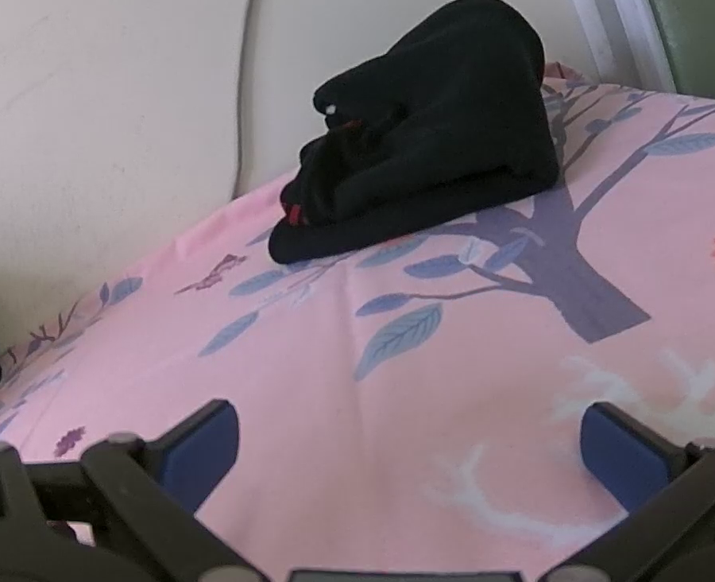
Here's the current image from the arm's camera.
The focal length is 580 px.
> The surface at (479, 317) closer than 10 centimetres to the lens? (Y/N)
N.
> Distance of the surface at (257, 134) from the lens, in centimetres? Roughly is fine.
About 55 centimetres.
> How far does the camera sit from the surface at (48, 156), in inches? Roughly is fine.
21 inches.
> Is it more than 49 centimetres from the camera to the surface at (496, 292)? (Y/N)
N.
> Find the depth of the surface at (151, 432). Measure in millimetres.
Roughly 270 millimetres from the viewpoint.
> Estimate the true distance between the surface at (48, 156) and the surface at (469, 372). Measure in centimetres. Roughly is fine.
~51 centimetres
